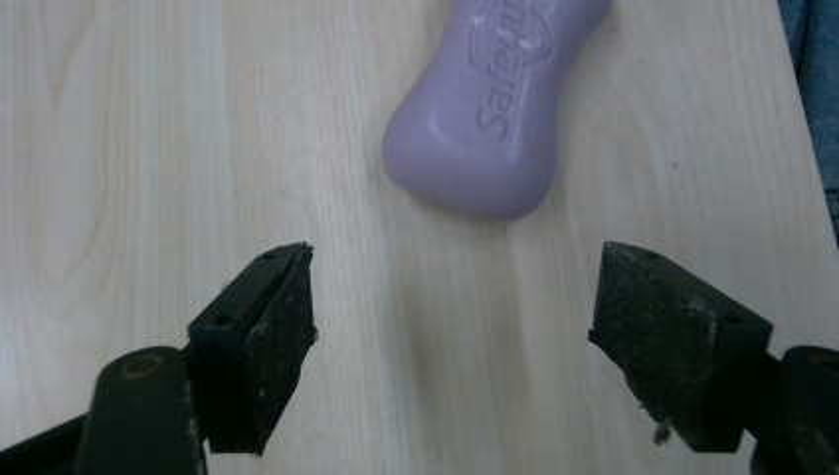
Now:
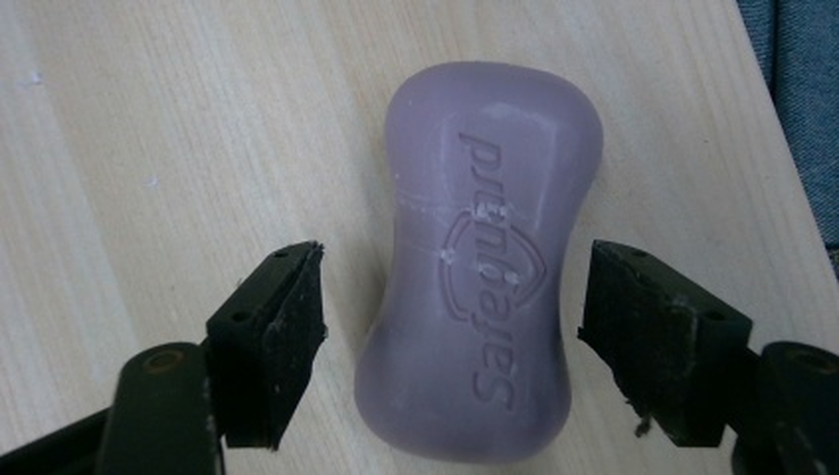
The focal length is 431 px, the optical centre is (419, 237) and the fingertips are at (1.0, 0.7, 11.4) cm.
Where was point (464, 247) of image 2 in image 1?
[492, 17]
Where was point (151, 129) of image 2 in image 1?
out of view
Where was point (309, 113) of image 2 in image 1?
out of view
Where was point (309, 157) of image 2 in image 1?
out of view
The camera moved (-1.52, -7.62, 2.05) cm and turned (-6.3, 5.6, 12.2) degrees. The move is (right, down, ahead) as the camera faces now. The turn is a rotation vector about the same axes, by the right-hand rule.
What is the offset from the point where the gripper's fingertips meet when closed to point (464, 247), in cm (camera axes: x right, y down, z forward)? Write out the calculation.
Same point in image 1: (492, 17)
Lens distortion: small
With the camera's turn undone = (492, 17) rotated by (6.3, -5.6, -12.2) degrees = (397, -51)
Parallax in y = -51 - 247 = -298 px
Pixels from centre = -51 - 237 = -288 px
Depth = (focal length * move down - pixels from centre * move ahead) / parallax = (431 * (-7.62) - (-288) * 2.05) / (-298) = (-3284.22 - (-590.4)) / (-298) = -2693.82 / (-298) = 9.0 cm
Right of the camera = (x - centre x) * depth / focal length = (464 - 419) * 9.0 / 431 = 0.9 cm
Down from the camera = (y - centre y) * depth / focal length = (247 - 237) * 9.0 / 431 = 0.2 cm
From the fingertips = (right, down, depth) - fingertips = (0.9, 0.2, 9.0) - (1.0, 0.7, 11.4) = (-0.1, -0.5, -2.4) cm
If I closed now, would that point be between the fingertips? maybe
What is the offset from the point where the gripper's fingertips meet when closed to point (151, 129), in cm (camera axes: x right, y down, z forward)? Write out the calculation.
Same point in image 1: out of view, so can't triangulate
Estimated depth ~ 12.6 cm
Right of the camera = (x - centre x) * depth / focal length = (151 - 419) * 12.6 / 431 = -7.8 cm
Down from the camera = (y - centre y) * depth / focal length = (129 - 237) * 12.6 / 431 = -3.2 cm
From the fingertips = (right, down, depth) - fingertips = (-7.8, -3.2, 12.6) - (1.0, 0.7, 11.4) = (-8.8, -3.9, 1.2) cm
If I closed now, would that point be between the fingertips? no
